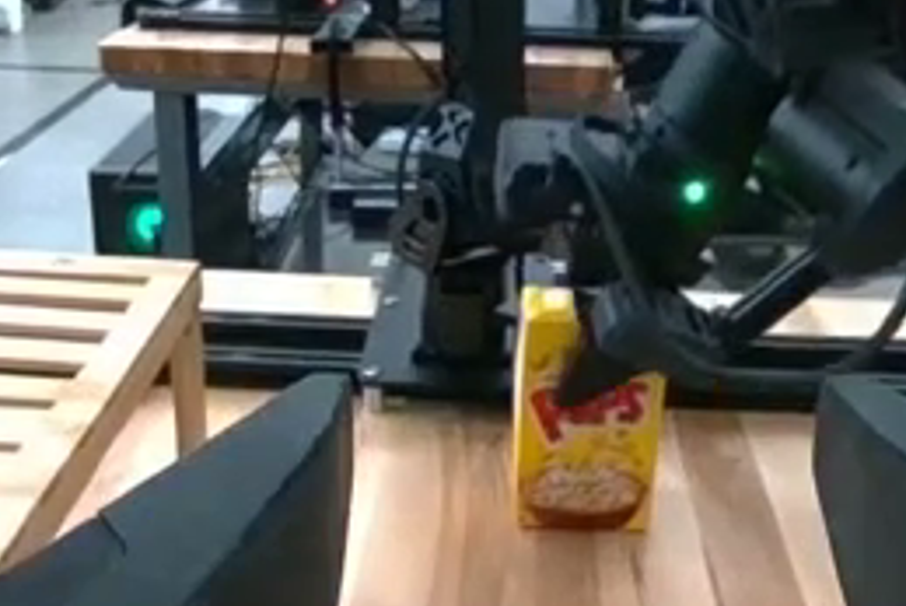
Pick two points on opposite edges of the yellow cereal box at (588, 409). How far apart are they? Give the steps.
True span: about 7.5 cm
Edges: (515, 409), (662, 409)
Apparent span = 662 - 515 = 147 px
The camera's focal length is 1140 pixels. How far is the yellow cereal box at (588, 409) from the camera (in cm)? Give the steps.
Distance = focal length * true span / apparent span = 1140 * 7.5 / 147 = 58.2 cm
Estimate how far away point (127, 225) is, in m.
2.155
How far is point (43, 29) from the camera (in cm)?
508.6
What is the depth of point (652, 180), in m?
0.519
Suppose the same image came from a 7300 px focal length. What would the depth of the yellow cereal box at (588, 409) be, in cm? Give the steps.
Distance = focal length * true span / apparent span = 7300 * 7.5 / 147 = 372.4 cm
